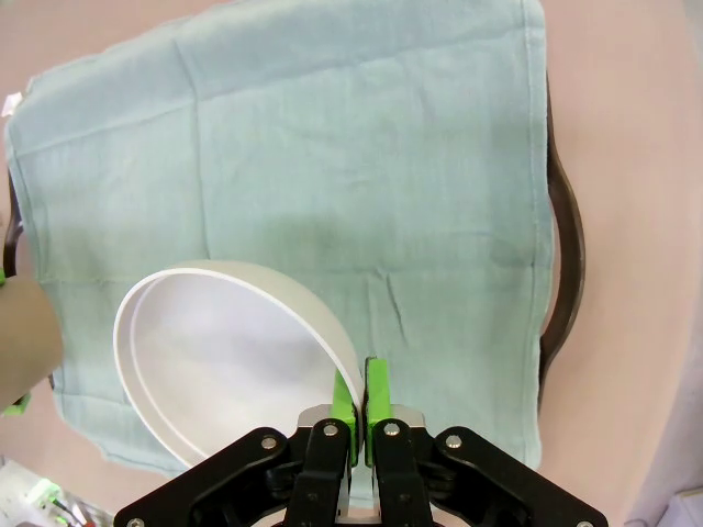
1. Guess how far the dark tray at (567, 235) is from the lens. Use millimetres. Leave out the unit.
175
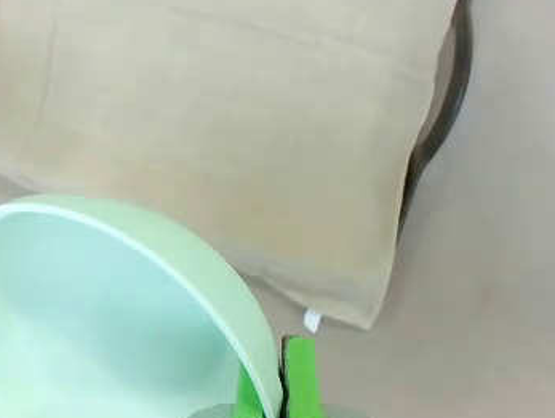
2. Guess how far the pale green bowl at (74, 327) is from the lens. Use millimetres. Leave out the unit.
164
